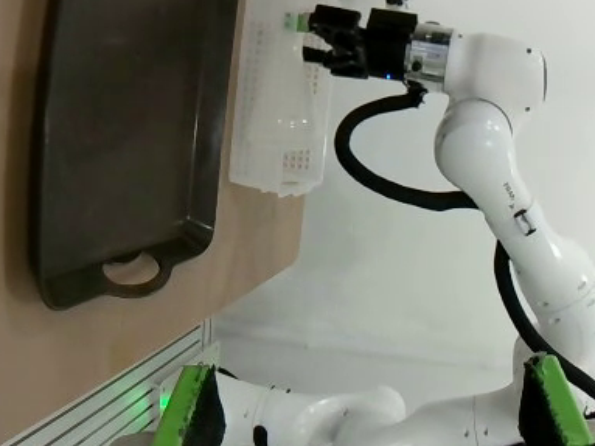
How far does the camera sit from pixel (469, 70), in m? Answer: Roughly 0.634 meters.
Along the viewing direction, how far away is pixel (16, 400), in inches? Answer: 14.8 inches from the camera.
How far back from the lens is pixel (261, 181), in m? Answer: Pixel (261, 181) sits about 0.697 meters away.
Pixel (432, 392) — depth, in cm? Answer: Close to 168.5 centimeters.
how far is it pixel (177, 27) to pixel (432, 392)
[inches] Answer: Best guess: 57.7 inches.
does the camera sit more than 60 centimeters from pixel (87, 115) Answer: no
